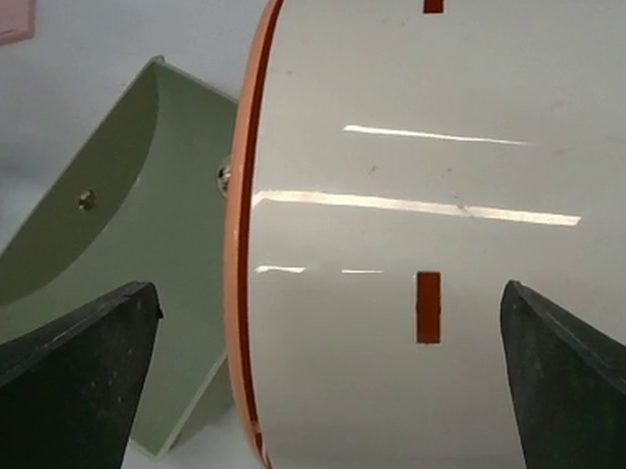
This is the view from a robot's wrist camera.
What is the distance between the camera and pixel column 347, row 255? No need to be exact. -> 8 inches
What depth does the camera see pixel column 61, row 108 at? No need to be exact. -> 22 inches
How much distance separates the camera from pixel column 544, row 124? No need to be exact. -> 8 inches
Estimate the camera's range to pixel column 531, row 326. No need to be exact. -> 5 inches
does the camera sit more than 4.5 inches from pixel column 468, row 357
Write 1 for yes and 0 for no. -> 1
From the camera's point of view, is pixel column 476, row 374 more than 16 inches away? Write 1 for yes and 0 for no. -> 0
